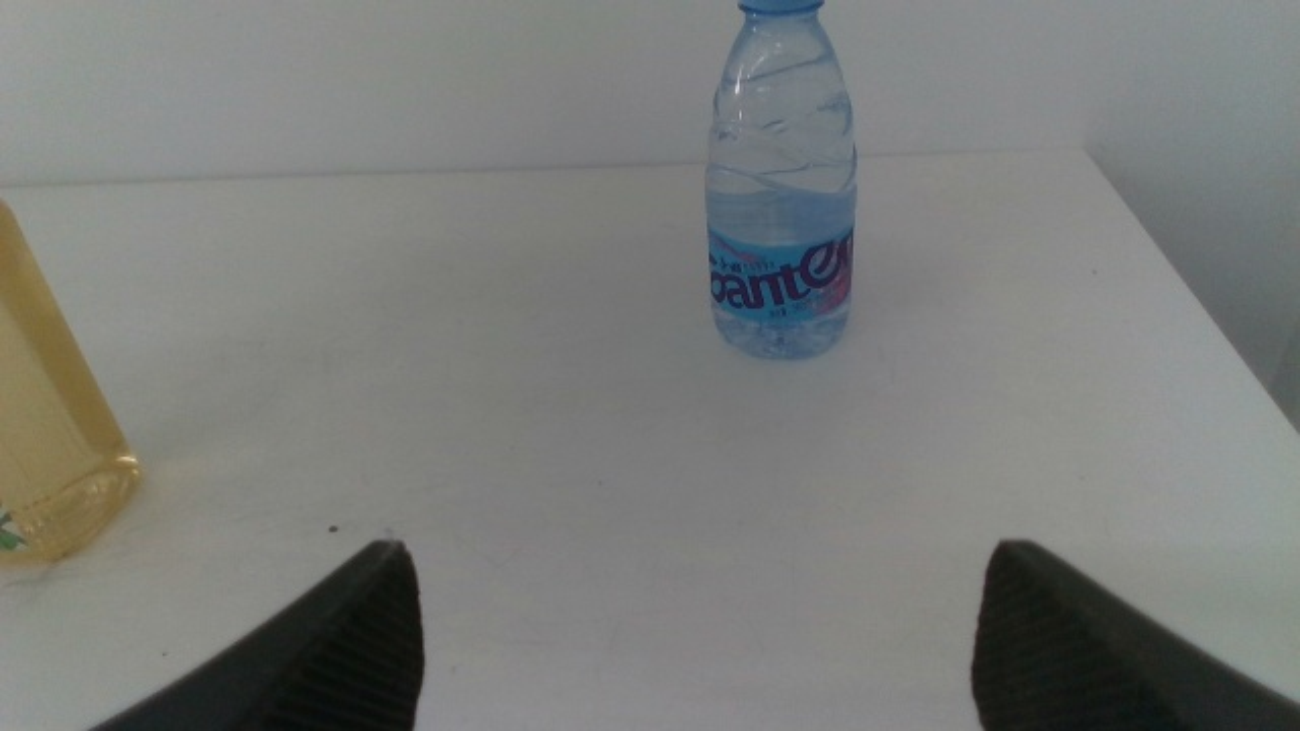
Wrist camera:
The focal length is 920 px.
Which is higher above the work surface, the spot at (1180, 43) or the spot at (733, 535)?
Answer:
the spot at (1180, 43)
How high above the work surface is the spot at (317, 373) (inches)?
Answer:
0.0 inches
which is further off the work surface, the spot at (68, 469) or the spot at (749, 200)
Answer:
the spot at (749, 200)
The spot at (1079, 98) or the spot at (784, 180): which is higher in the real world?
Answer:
the spot at (784, 180)
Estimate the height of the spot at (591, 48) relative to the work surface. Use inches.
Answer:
3.0 inches
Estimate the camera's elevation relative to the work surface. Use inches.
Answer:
9.5 inches
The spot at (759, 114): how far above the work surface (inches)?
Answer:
4.5 inches
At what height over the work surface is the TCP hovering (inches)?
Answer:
5.8 inches
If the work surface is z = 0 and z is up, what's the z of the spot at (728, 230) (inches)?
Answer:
2.6 inches
